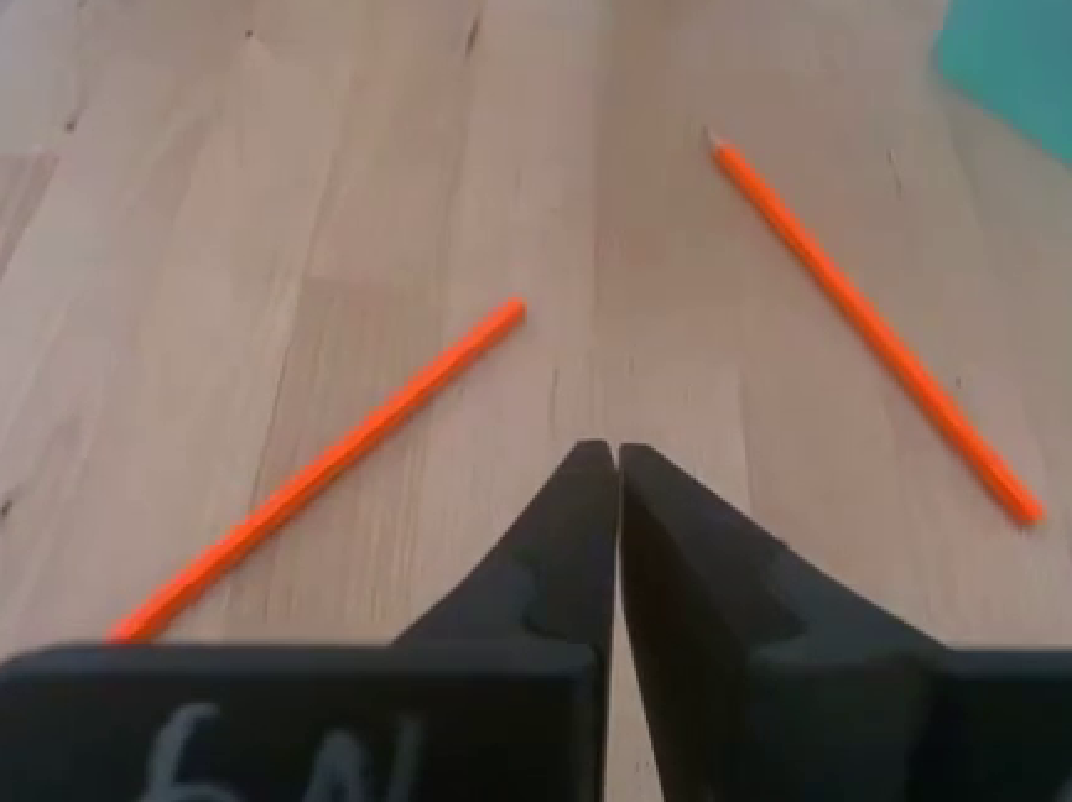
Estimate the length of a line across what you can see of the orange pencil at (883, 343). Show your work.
Real span ≈ 17.2 cm
Endpoints: (705, 133), (1033, 520)
Apparent span = √((1033 − 705)² + (520 − 133)²) = 507 px
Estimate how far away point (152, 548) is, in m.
0.215
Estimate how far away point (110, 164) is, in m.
0.284
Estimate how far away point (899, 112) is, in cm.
32.2
